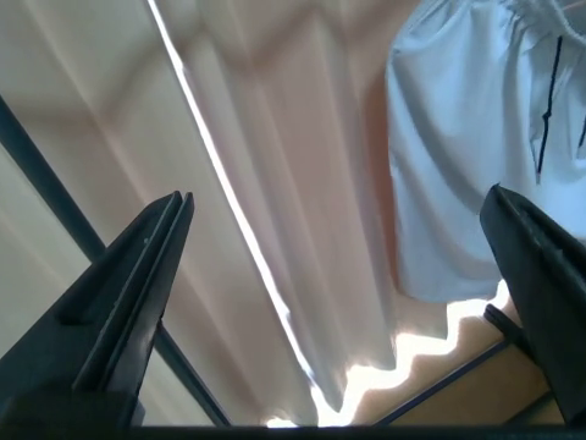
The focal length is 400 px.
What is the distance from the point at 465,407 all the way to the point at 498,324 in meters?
0.28

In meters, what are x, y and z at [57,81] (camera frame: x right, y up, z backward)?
(-0.266, 0.157, -0.458)

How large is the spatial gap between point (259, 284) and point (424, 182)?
0.36 metres

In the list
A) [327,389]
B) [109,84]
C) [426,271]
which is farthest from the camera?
[327,389]

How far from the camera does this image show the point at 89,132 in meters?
0.50

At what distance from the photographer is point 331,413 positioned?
3.647 feet

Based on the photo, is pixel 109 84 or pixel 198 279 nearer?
pixel 109 84

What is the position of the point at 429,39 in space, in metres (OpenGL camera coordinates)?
(0.156, 0.207, -0.453)

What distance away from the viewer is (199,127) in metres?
0.54

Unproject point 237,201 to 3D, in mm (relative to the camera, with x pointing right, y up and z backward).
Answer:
(-88, 31, -636)

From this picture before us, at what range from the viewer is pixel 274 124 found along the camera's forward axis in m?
0.61

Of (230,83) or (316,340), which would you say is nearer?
(230,83)

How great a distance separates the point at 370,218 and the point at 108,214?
479mm

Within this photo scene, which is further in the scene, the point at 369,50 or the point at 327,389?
the point at 327,389

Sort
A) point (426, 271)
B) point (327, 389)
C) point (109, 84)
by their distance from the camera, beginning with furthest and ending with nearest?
point (327, 389)
point (426, 271)
point (109, 84)

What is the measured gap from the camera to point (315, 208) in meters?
0.73

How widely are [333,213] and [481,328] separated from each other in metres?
0.75

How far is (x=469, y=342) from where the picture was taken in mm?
1172

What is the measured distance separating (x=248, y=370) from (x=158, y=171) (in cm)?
54.2

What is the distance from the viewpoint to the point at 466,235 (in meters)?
0.61

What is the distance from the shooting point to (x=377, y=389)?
1.14 metres

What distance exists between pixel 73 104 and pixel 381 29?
0.44m

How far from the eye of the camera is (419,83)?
48.0 centimetres
